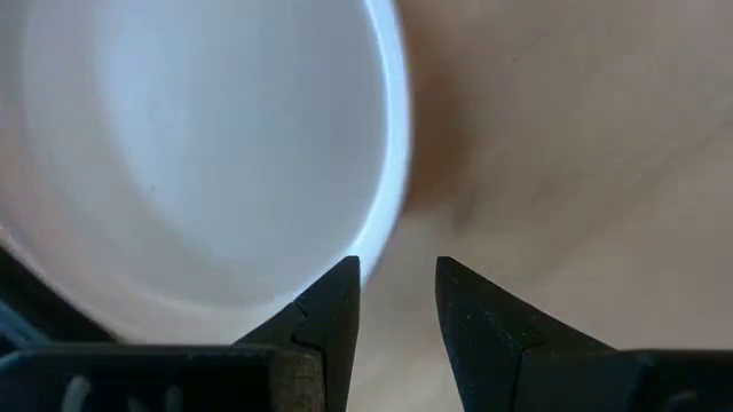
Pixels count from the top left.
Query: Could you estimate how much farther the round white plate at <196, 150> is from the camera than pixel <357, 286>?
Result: By about 5.0 centimetres.
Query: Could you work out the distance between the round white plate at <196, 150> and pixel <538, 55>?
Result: I'd say 11.9 centimetres.
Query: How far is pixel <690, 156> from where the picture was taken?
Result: It's 9.8 centimetres away.
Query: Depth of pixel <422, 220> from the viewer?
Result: It's about 12.6 centimetres away.
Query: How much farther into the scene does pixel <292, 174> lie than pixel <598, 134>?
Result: Around 2.9 centimetres deeper.
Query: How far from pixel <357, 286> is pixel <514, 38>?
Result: I'd say 7.8 centimetres.
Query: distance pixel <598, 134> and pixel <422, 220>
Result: Estimated: 5.7 centimetres.
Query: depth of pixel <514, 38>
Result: It's 9.9 centimetres away.
